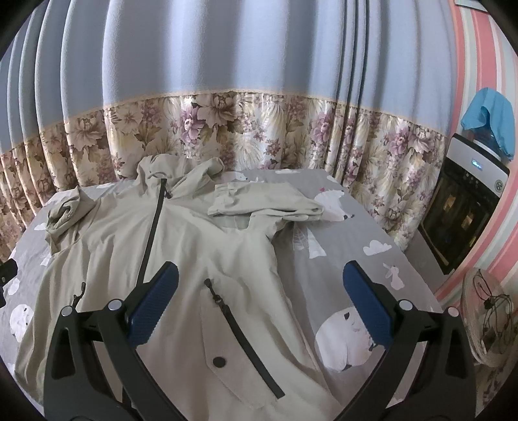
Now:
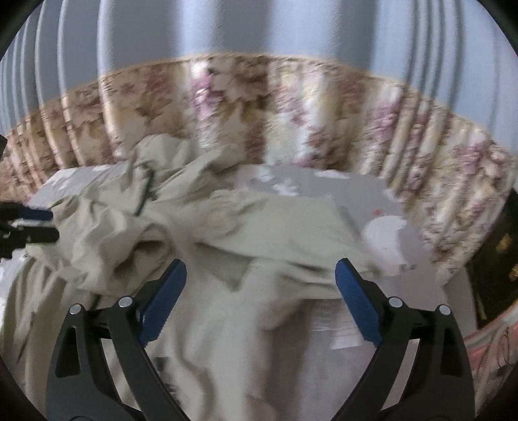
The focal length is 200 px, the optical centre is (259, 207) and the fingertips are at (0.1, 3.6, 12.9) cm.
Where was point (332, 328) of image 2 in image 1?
[306, 246]
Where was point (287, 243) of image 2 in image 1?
[269, 201]
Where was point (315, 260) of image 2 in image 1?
[287, 205]
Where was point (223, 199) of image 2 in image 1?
[223, 188]
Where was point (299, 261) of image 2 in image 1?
[278, 207]
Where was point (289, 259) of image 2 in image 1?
[272, 207]
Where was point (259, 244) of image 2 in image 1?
[252, 205]
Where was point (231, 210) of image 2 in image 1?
[229, 193]
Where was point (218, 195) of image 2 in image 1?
[219, 186]
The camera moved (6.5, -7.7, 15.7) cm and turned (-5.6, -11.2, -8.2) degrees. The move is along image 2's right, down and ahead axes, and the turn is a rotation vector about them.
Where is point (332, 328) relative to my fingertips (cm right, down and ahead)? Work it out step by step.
In image 1: (306, 246)
Lens distortion: too large to triangulate
Estimated depth ≈ 18.2 cm
Right of the camera ≈ 8.1 cm
Down from the camera ≈ 13.4 cm
Offset = (right, down, depth) - fingertips = (8.1, 13.4, 18.2) - (0.1, 3.6, 12.9) = (8.0, 9.8, 5.3) cm
Between the fingers? no
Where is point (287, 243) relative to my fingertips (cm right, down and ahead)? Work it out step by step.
In image 1: (269, 201)
Lens distortion: small
With the camera's turn undone = (269, 201) rotated by (5.6, 11.2, 8.2) degrees = (311, 185)
Disparity in y = 185 - 243 = -58 px
Pixels from centre = 185 - 207 = -22 px
Depth = (focal length * move down - pixels from centre * move ahead) / disparity = (200 * (-7.7) - (-22) * 15.7) / (-58) = (-1540 - (-345.4)) / (-58) = -1194.6 / (-58) = 20.6 cm
Right of the camera = (x - centre x) * depth / focal length = (287 - 259) * 20.6 / 200 = 2.9 cm
Down from the camera = (y - centre y) * depth / focal length = (243 - 207) * 20.6 / 200 = 3.7 cm
Offset = (right, down, depth) - fingertips = (2.9, 3.7, 20.6) - (0.1, 3.6, 12.9) = (2.8, 0.1, 7.7) cm
Between the fingers? no
